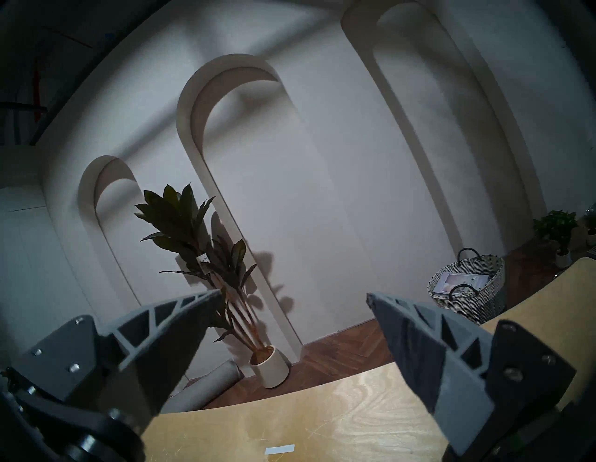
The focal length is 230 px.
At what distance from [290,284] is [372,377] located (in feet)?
4.84

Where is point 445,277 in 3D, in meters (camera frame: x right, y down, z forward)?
(0.809, 0.249, 1.136)

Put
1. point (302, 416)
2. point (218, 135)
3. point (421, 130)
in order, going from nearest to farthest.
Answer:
point (302, 416) < point (421, 130) < point (218, 135)

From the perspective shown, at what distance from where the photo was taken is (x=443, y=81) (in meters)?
1.36

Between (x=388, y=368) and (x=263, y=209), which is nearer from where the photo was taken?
(x=388, y=368)

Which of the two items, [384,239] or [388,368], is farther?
[384,239]

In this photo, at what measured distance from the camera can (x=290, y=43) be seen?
4.303 ft

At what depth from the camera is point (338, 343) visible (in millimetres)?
1613

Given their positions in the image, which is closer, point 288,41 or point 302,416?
point 302,416

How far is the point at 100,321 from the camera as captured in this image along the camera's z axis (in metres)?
1.90

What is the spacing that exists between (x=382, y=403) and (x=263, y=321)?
1496 mm

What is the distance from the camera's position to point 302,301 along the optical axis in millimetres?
1768

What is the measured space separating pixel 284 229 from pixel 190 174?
2.526 ft

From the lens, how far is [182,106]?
5.006 feet

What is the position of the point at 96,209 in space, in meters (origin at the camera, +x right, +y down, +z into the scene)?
(-1.904, -0.199, 1.930)

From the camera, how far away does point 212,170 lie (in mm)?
1717

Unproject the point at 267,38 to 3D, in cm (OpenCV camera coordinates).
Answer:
(-17.4, -125.9, 132.4)

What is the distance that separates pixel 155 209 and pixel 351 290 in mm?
1430

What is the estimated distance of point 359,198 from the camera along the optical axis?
141.0 centimetres

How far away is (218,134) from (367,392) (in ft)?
5.93

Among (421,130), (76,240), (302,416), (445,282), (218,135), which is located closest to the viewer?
(302,416)

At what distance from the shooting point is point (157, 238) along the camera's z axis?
1331 mm

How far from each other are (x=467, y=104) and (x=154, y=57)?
2.32 m
